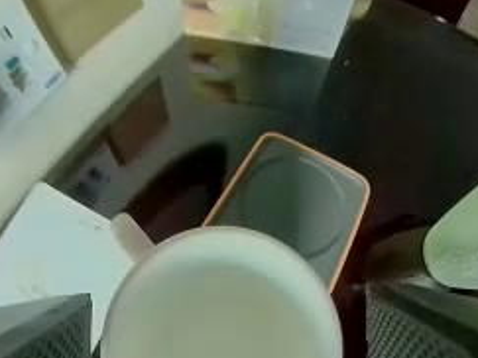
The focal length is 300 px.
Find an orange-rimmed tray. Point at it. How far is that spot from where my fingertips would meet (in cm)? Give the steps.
Where the fingertips would meet: pixel (249, 281), depth ≈ 11.0 cm
Orange-rimmed tray: pixel (298, 189), depth ≈ 21.6 cm
Ahead = object depth - fingertip depth = 21.6 - 11.0 = 10.6 cm
Right of the fingertips ≈ 4.3 cm
Down from the fingertips ≈ -2.0 cm
Total distance = √(ahead² + right² + down²) = √(10.6² + 4.3² + (-2.0)²) = 11.6 cm
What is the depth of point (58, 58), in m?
0.22
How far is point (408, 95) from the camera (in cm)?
29.2
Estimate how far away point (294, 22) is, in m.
0.29
